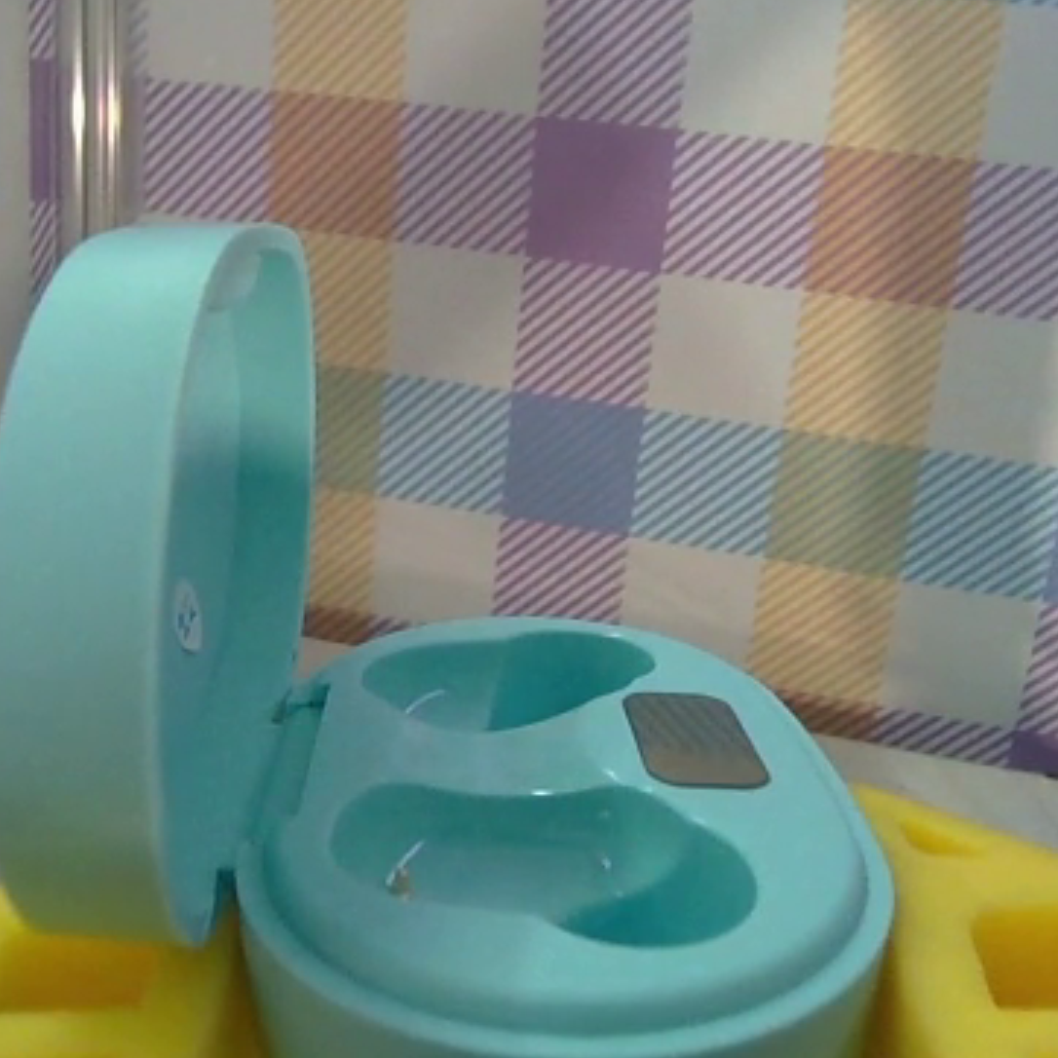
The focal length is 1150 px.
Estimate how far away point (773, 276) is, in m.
0.71
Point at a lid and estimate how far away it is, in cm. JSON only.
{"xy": [147, 501], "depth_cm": 5.5}
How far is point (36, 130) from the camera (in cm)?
72.8
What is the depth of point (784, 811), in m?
0.07
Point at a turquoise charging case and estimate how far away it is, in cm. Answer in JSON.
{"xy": [545, 872], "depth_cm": 7.1}
